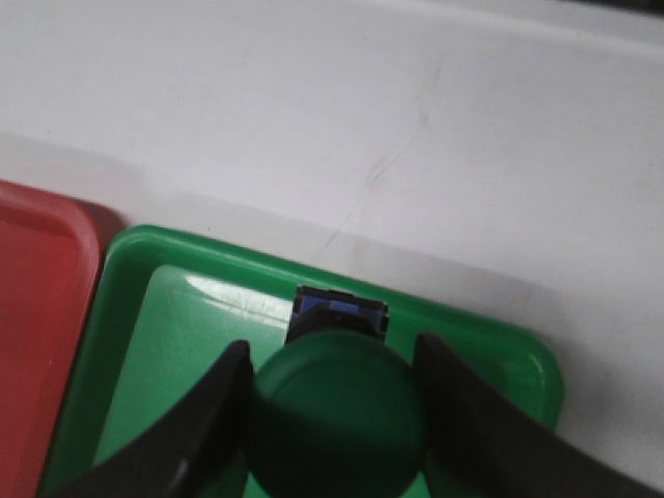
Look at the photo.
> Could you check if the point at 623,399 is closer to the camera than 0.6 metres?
Yep.
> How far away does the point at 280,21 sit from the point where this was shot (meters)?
0.313
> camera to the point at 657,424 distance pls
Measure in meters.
0.263
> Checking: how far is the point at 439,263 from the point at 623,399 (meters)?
0.116
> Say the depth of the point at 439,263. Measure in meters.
0.283
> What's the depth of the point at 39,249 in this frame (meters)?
0.319
